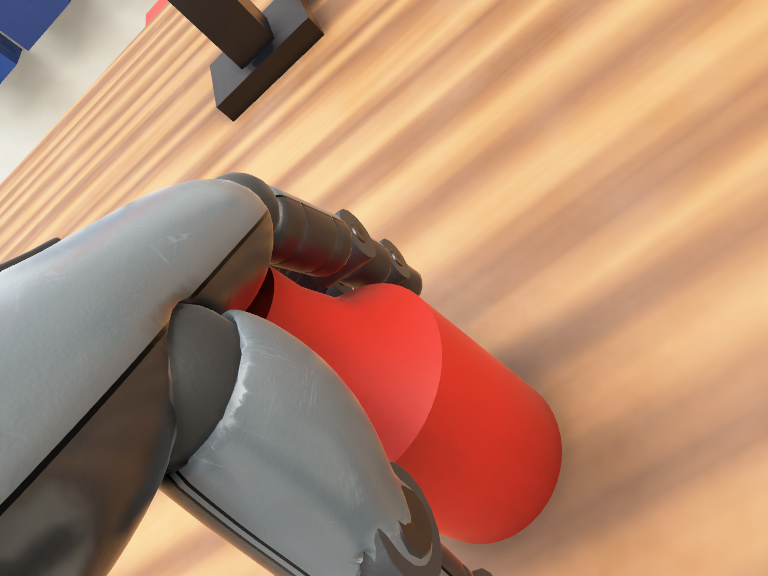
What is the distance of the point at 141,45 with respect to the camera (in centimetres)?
78.3

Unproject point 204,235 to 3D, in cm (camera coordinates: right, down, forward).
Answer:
(-3.0, -0.9, 10.1)

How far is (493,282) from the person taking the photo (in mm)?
249

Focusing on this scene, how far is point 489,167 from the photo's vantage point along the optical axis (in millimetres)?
282

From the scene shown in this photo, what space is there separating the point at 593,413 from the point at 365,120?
9.28 inches

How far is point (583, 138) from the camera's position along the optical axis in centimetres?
25.6

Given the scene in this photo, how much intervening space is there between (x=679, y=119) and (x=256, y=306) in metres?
0.185

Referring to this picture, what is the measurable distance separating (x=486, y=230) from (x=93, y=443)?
0.717ft

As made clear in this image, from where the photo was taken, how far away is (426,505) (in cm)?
11.6

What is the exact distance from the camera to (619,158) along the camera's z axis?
0.240 m

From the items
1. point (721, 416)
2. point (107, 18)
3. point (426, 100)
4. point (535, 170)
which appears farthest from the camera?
point (107, 18)

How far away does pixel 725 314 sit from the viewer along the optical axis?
0.187m

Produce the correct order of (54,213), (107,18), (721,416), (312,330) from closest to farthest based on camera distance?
(312,330), (721,416), (54,213), (107,18)

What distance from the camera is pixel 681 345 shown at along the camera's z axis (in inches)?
7.53

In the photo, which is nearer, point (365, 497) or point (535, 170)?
point (365, 497)

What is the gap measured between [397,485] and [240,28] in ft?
1.428

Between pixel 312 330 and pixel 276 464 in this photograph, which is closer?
pixel 276 464

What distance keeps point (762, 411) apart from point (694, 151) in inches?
3.90

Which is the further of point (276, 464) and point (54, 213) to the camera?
point (54, 213)

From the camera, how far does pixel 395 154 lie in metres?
0.332

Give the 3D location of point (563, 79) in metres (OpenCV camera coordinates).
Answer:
(0.083, -0.097, 0.280)

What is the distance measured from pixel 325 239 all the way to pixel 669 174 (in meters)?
0.140

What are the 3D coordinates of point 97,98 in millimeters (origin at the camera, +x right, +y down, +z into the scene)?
(-376, -249, 793)
